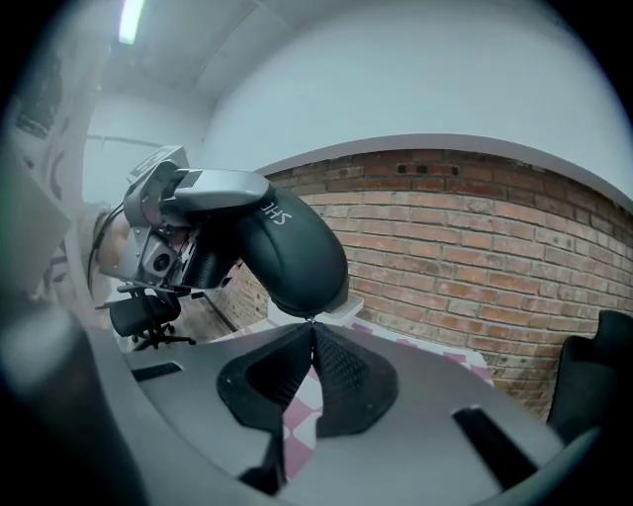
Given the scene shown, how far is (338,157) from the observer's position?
0.620 meters

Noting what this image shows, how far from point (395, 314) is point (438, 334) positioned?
184 millimetres

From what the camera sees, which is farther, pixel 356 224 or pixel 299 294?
pixel 356 224

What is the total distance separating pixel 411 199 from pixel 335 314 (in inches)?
18.79

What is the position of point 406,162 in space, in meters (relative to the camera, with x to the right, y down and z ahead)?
(0.333, -0.336, 0.462)

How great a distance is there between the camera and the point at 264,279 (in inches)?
4.40

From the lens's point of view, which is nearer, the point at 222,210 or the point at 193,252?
the point at 222,210

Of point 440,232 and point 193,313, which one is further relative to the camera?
point 193,313

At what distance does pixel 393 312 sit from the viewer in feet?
1.704

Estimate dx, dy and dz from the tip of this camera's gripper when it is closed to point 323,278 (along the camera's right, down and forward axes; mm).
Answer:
(11, -34, 2)

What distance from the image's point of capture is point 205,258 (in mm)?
138

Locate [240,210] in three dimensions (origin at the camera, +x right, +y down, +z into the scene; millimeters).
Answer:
(-62, -34, 111)

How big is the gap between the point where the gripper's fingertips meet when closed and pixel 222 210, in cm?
11.3

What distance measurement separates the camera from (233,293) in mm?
1327

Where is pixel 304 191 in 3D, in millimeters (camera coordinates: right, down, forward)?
(-71, -319, 746)

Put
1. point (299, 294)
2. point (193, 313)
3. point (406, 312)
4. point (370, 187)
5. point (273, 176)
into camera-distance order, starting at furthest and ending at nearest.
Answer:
point (193, 313), point (273, 176), point (370, 187), point (406, 312), point (299, 294)

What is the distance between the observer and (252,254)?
112 millimetres

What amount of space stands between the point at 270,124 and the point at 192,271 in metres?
0.943

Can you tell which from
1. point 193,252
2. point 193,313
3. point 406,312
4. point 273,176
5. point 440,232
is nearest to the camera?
point 193,252

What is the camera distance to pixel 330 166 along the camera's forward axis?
0.647 metres

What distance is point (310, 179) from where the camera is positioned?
71.9 cm

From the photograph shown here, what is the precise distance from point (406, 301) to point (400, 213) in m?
0.325

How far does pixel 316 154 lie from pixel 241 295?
122.9 centimetres

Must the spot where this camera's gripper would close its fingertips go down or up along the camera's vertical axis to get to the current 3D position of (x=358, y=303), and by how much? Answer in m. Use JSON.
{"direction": "down", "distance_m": 0.133}

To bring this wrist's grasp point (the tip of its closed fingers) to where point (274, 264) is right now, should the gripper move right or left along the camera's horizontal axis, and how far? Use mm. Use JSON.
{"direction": "left", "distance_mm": 24}

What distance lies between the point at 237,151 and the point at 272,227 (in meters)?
1.199

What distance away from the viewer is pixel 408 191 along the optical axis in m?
0.472
